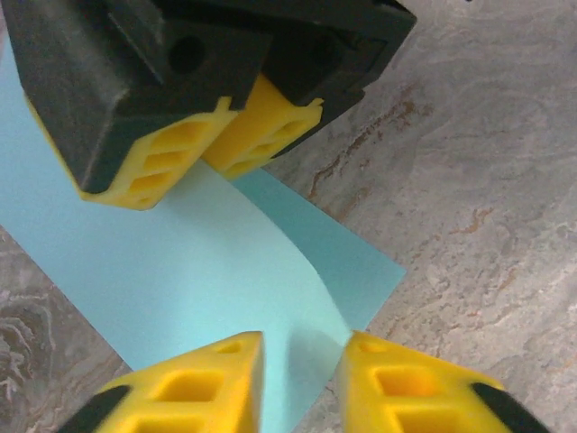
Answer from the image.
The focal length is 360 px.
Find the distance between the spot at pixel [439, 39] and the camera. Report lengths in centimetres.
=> about 13.6 centimetres
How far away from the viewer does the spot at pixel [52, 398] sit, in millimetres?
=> about 156 millimetres
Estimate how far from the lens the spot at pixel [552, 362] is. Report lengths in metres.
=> about 0.111 metres
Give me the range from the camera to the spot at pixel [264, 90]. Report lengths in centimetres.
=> about 8.5 centimetres
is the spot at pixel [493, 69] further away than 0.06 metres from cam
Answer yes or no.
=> yes
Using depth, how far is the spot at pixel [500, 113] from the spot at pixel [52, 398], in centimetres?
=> about 21.9 centimetres
